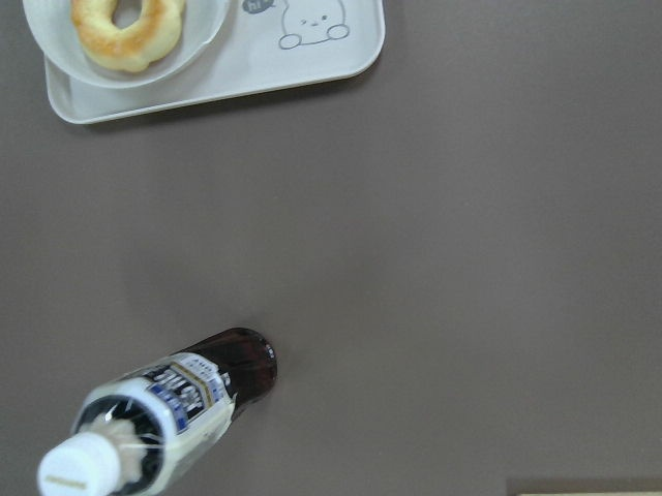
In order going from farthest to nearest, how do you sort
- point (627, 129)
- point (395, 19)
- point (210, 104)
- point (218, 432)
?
point (210, 104) → point (395, 19) → point (627, 129) → point (218, 432)

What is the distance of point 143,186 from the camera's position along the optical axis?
429 mm

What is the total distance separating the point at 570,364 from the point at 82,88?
18.87 inches

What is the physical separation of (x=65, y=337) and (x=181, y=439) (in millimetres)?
262

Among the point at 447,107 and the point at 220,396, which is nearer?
the point at 220,396

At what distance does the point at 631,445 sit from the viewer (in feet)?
1.159

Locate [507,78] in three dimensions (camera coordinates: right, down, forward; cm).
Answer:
(13.5, -13.1, 37.0)

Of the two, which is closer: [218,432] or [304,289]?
[218,432]

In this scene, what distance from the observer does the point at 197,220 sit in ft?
1.375

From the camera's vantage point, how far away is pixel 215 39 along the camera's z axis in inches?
16.28

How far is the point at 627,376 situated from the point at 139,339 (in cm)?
40.0

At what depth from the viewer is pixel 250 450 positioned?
0.410m

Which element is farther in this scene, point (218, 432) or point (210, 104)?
point (210, 104)

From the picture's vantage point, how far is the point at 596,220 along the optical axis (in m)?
0.358

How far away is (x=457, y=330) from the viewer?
1.237 ft

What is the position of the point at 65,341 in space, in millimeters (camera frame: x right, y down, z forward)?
(-248, 89, 444)

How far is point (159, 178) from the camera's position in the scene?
1.397 feet

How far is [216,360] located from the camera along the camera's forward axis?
12.66 inches

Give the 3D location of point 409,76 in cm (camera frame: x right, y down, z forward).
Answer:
(6.2, -13.6, 38.4)

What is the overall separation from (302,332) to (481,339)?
0.144m

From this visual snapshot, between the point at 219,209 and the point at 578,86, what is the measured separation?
0.991 ft

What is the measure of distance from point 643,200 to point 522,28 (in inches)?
6.26

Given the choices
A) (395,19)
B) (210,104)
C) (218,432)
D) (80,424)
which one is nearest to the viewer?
(80,424)
